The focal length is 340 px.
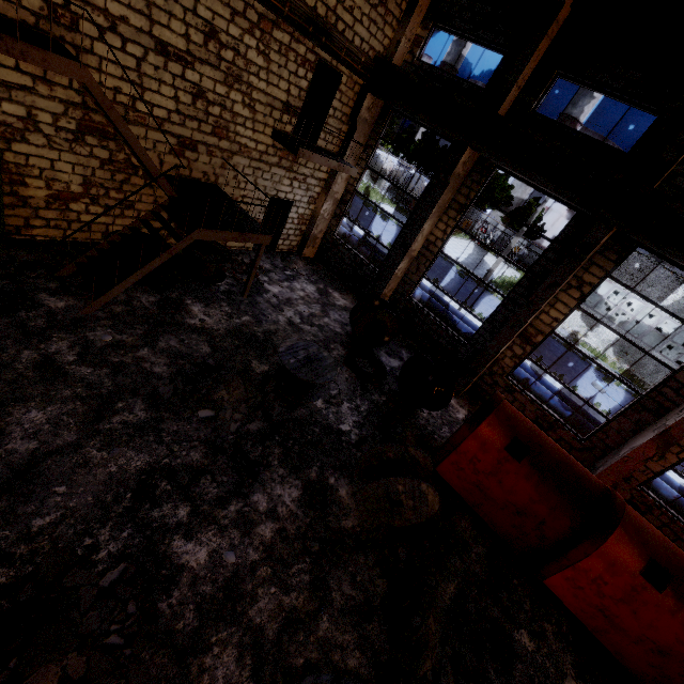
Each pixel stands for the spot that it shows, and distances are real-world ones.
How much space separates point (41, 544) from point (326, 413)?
5.37 m

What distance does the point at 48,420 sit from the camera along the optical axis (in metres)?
5.42

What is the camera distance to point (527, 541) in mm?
7348

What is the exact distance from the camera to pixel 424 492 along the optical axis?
6168 mm

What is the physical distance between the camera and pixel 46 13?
626cm

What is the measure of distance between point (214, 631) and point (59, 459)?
10.9 ft

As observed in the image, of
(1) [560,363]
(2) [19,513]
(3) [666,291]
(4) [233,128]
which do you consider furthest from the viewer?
(3) [666,291]

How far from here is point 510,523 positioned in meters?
7.51

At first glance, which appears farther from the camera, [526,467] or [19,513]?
[526,467]

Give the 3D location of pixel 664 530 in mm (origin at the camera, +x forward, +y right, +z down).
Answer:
(9570, 9017, 5279)

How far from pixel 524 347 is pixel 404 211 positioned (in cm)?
3310

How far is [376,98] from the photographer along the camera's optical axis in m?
12.1

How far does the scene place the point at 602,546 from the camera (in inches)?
260

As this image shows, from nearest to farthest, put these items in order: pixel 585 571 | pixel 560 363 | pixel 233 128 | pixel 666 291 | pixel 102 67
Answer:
1. pixel 585 571
2. pixel 102 67
3. pixel 233 128
4. pixel 560 363
5. pixel 666 291

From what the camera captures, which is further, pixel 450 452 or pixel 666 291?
pixel 666 291

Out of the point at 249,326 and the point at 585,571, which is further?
the point at 249,326

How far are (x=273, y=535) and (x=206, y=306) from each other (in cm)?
627

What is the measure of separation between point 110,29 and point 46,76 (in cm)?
159

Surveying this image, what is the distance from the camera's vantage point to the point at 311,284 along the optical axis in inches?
533

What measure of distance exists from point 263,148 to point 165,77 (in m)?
3.32

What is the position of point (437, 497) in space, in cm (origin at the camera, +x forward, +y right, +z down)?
(624, 174, 284)

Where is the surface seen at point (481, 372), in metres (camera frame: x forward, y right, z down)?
(11.41, 4.65, 1.02)

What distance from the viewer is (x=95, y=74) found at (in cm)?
723
